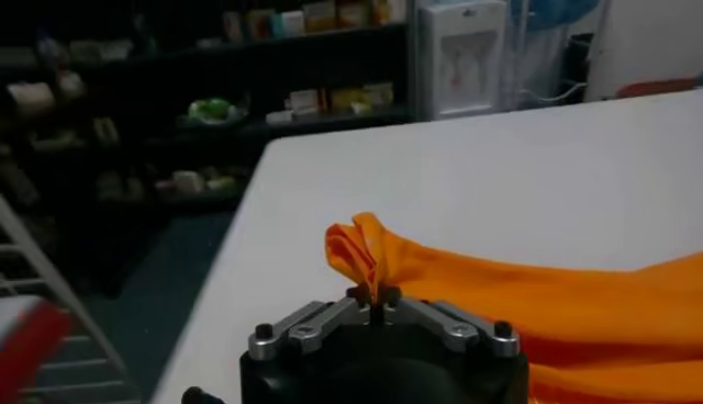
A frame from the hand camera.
Operator: I'd like to know how much farther the surface at 370,90 is than the surface at 88,380 from where the camera is. Use cm.
Robot: 69.5 cm behind.
Operator: Need to know if the surface at 133,339 is further from the camera than the surface at 409,40. Yes or no?
Robot: No.
Operator: Is it more than 90 cm from the camera to the surface at 282,272? Yes or no?
Robot: No.
Operator: Kindly provide the distance between the surface at 88,380 and the surface at 534,198. Use cm.
Robot: Roughly 133.4 cm in a straight line.
Operator: How far away from the viewer does the surface at 575,211 sit (cm)?
Robot: The surface at 575,211 sits about 38.9 cm away.
Operator: Give me the range from the camera to the surface at 534,198. Use cm.
Robot: Maybe 41.8 cm.
